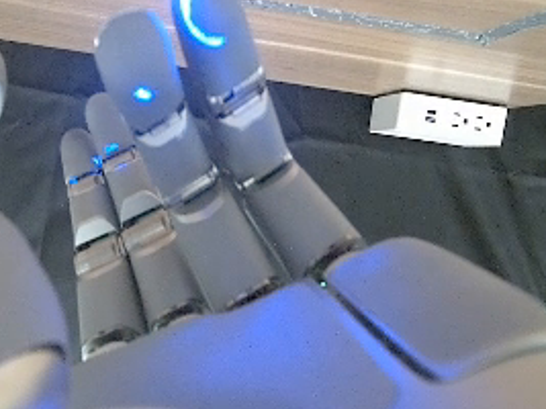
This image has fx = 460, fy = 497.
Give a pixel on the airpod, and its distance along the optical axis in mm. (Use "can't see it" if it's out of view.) can't see it
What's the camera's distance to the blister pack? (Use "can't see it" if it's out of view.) can't see it
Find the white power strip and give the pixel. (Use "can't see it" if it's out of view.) (440, 115)
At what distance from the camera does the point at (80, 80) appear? about 545 mm
